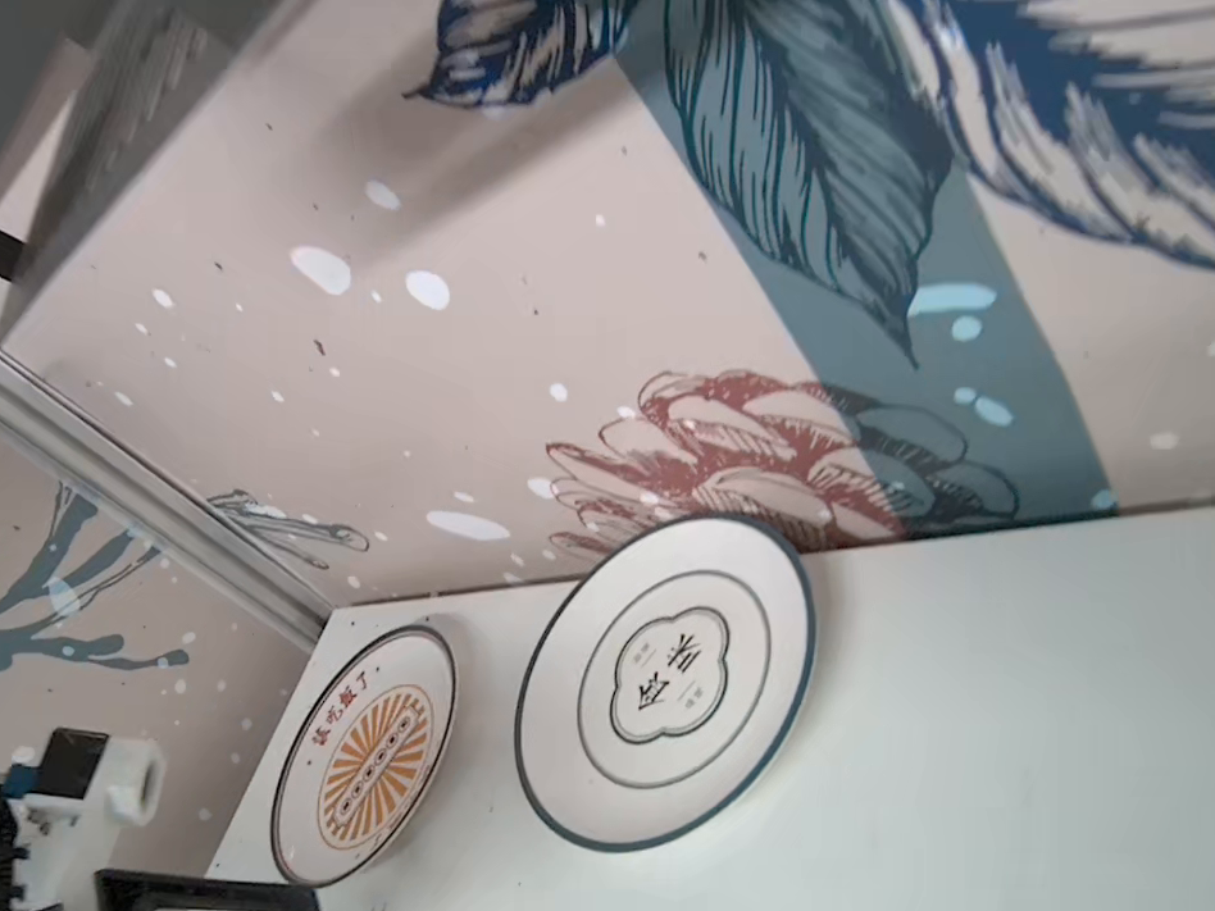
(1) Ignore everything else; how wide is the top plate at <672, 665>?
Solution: 18.0 cm
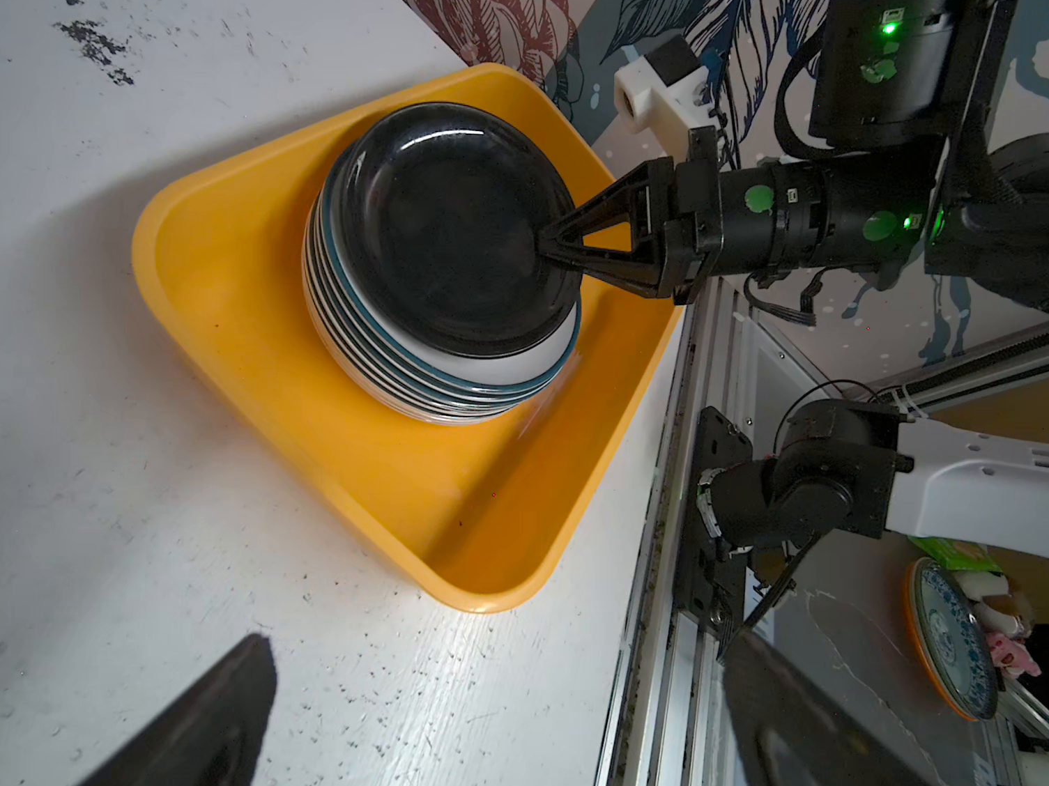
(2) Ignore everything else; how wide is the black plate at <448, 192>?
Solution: 15.5 cm
